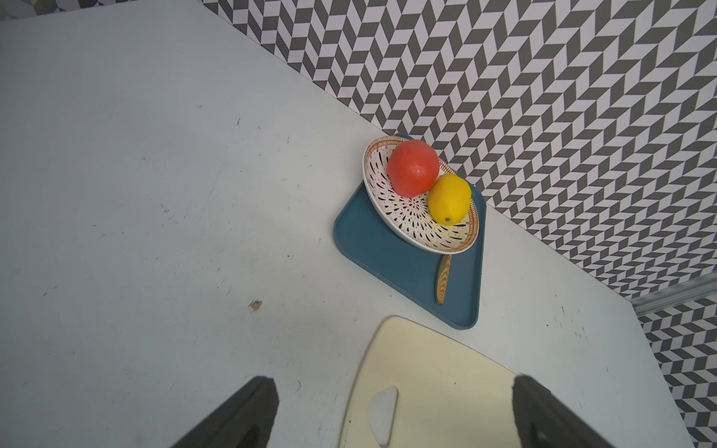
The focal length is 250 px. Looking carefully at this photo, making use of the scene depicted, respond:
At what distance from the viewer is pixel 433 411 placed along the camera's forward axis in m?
0.262

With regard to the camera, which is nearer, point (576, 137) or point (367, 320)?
point (367, 320)

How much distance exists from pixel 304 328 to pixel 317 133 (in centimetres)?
28.7

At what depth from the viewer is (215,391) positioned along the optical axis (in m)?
0.188

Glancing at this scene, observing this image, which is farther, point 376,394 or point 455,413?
point 455,413

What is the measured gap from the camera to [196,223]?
24.3 cm

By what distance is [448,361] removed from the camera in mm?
303

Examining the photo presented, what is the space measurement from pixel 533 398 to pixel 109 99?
1.367ft

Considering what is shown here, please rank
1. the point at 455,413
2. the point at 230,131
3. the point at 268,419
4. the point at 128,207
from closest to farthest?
the point at 268,419 < the point at 128,207 < the point at 455,413 < the point at 230,131

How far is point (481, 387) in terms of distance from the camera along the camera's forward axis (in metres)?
0.307

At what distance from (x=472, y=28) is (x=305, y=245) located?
0.383 metres

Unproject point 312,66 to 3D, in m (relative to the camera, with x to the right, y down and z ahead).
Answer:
(-0.099, -0.277, 0.455)

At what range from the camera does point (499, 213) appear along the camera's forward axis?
0.575 metres

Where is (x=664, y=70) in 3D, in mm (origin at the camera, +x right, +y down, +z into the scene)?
(415, -210, 350)

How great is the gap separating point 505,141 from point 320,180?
35.3 centimetres

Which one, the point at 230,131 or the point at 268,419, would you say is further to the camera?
the point at 230,131

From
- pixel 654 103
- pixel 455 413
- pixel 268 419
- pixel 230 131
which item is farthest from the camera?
pixel 654 103

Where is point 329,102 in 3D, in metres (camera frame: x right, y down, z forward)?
(-0.072, -0.224, 0.470)

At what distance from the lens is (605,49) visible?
350 millimetres

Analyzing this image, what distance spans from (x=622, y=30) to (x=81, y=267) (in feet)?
2.088

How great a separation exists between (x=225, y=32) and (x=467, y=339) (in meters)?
0.597

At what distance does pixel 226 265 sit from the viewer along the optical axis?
236mm

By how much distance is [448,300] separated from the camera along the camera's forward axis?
351mm
